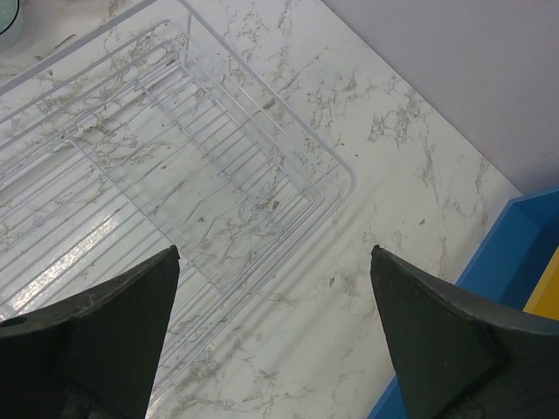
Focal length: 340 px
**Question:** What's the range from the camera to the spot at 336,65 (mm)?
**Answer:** 543 millimetres or so.

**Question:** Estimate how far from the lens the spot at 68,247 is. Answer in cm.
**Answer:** The depth is 39.8 centimetres.

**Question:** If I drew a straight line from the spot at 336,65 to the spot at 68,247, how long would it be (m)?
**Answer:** ~0.461 metres

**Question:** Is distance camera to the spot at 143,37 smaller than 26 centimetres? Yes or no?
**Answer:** No.

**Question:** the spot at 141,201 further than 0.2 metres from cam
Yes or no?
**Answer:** Yes.

